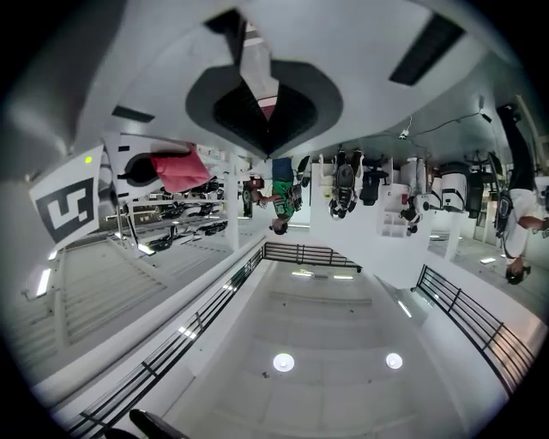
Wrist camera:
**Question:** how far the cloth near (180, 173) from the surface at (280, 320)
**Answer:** 6.25 m

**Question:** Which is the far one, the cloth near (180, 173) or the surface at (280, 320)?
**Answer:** The surface at (280, 320)

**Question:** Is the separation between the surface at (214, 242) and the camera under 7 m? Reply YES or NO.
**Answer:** YES

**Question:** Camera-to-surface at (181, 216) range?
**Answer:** 1.83 m

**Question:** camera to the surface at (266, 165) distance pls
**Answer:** 1.90 m

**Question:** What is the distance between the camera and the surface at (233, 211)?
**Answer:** 3.02 m

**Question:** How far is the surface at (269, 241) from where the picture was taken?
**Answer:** 5.70 m

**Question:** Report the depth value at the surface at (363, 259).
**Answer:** 3.08 m

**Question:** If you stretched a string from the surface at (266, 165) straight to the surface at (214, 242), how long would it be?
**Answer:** 3.08 m

